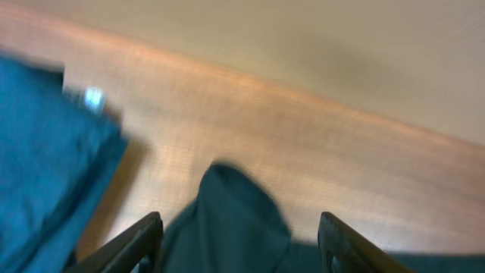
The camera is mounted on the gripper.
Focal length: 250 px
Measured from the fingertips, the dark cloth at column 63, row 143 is 21.4 cm away.
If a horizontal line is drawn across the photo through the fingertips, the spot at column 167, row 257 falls below it.
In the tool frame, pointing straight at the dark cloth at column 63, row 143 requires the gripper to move down.
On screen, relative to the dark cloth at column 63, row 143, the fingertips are lower.
